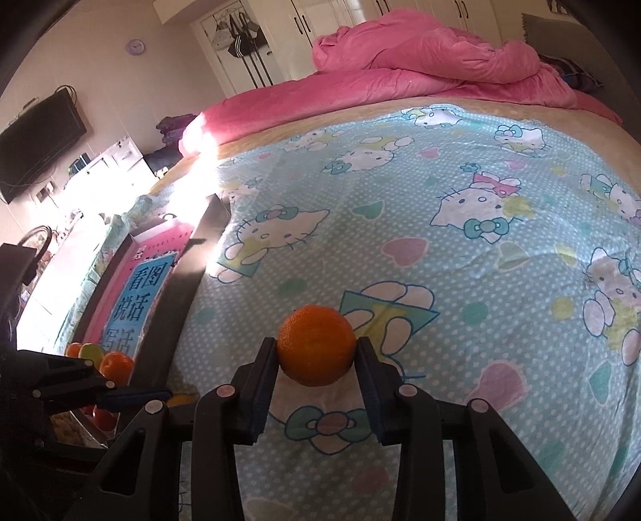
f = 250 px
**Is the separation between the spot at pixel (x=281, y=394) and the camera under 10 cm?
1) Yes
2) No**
2

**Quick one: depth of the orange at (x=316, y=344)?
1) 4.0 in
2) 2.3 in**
1

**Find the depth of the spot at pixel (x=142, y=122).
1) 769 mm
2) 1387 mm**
2

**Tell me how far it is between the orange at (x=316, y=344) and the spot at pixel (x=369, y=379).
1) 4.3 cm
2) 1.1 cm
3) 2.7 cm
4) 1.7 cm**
3

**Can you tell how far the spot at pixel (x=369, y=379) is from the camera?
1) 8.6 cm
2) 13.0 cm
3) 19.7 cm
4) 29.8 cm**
1

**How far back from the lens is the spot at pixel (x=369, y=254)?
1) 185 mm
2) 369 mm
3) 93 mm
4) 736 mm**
1

